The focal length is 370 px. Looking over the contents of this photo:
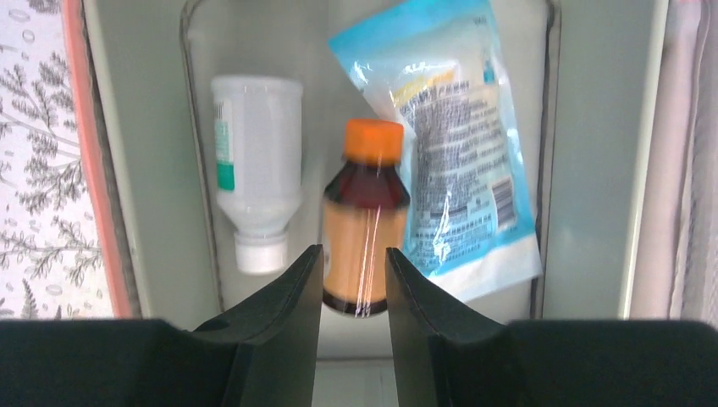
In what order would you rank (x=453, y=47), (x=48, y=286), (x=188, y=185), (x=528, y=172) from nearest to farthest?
(x=453, y=47) < (x=188, y=185) < (x=528, y=172) < (x=48, y=286)

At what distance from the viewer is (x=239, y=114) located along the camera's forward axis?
0.169 metres

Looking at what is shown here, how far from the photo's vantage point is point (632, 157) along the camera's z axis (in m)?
0.149

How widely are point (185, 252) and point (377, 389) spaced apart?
139 mm

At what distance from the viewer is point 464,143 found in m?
0.186

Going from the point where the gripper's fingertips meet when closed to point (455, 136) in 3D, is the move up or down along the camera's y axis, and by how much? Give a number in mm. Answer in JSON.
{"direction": "up", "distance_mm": 55}

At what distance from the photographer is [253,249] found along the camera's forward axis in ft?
0.629

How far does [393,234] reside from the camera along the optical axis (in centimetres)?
17.3

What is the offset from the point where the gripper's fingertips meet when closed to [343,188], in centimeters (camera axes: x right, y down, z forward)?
(-0.6, -2.7, 2.1)

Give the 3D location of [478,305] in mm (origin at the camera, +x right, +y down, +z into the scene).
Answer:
(77, 64, 238)

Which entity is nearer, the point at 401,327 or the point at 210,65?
the point at 401,327

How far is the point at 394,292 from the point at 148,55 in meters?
0.154

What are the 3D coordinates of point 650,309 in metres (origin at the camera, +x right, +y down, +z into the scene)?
(0.127, 0.045, 0.157)

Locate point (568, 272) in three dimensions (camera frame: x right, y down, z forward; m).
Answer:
(0.116, 0.036, 0.202)

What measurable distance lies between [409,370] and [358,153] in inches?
4.18

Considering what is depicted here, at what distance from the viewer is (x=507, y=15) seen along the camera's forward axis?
0.659ft

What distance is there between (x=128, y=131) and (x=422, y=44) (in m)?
0.137

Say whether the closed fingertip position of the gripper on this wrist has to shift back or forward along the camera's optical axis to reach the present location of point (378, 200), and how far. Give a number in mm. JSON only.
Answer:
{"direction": "forward", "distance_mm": 19}

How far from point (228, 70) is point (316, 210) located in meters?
0.096

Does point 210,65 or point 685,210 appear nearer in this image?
point 685,210

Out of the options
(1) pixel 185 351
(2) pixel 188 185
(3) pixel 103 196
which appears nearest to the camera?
(1) pixel 185 351

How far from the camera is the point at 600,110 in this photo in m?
0.168

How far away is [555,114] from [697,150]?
0.245ft

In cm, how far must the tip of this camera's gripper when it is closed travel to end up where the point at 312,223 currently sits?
8.4

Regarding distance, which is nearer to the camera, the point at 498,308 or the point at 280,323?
the point at 280,323

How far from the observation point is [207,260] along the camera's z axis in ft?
0.726

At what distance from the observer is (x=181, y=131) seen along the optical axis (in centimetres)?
19.6
